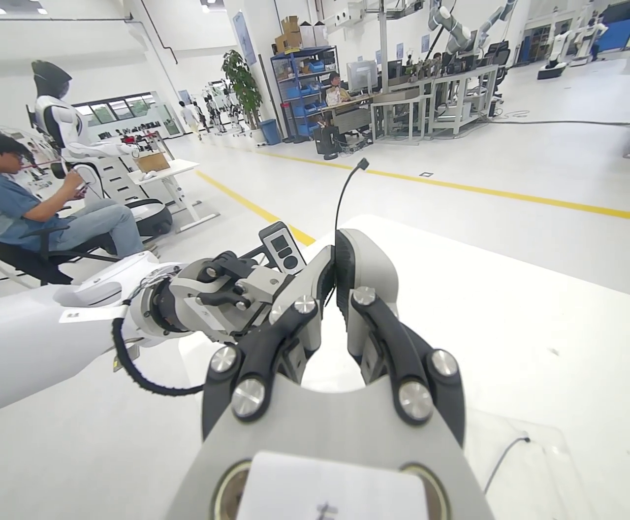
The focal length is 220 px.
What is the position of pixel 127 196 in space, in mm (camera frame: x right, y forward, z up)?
(-2587, 2758, 580)

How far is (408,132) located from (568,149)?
2106 millimetres

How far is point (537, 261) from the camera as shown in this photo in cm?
130.7

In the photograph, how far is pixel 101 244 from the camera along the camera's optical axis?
1672mm

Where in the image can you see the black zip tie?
[338,209]

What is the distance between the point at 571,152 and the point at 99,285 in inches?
140.80

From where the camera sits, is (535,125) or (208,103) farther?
(208,103)

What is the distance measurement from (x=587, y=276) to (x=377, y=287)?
1.721 meters

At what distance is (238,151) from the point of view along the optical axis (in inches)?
202.55

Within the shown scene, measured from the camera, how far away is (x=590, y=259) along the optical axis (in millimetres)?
1252

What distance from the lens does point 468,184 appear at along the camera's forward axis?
2160 millimetres

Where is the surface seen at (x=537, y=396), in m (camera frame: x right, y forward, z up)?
(0.259, 0.280, -0.196)

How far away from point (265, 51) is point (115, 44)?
3.539 m

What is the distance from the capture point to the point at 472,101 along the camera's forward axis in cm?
348.3

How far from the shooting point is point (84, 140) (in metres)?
1.847

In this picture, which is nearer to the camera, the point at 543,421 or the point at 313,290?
the point at 313,290

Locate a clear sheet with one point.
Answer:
(542, 443)

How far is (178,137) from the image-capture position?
19.523ft

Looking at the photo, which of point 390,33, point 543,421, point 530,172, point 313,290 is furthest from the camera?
point 390,33
